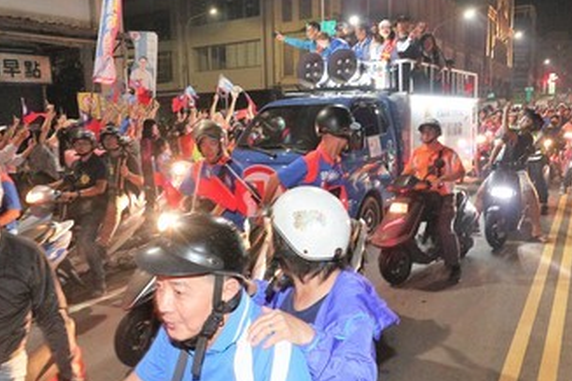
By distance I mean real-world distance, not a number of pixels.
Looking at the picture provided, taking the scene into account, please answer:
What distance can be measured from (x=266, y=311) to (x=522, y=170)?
848cm

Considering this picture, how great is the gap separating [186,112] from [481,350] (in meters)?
14.9

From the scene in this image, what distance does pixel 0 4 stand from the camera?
1680 centimetres

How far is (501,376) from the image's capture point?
15.4 ft

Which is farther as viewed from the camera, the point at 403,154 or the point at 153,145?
the point at 153,145

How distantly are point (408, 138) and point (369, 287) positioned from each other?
7.80 m

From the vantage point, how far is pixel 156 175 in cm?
1218

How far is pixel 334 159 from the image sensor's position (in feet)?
20.8

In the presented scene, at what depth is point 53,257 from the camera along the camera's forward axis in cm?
570

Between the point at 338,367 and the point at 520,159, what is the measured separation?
8100mm

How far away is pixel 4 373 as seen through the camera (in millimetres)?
2758

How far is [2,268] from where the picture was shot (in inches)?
108

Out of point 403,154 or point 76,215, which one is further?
point 403,154

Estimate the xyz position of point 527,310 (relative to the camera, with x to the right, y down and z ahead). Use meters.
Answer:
(2.77, 1.37, 6.20)

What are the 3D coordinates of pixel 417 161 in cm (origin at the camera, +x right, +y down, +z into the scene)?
(174, -39, 711)

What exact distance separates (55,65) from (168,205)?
51.2 feet

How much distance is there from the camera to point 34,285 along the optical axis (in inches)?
111

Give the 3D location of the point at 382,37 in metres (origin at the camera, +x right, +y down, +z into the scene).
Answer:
(2.03, -3.23, 11.25)

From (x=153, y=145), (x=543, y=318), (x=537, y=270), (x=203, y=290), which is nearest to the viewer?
(x=203, y=290)

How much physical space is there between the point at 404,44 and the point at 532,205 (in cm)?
387

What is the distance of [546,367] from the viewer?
4.84m

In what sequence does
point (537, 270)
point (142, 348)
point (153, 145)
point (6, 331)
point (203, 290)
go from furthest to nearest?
point (153, 145) → point (537, 270) → point (142, 348) → point (6, 331) → point (203, 290)

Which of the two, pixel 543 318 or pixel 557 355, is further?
pixel 543 318
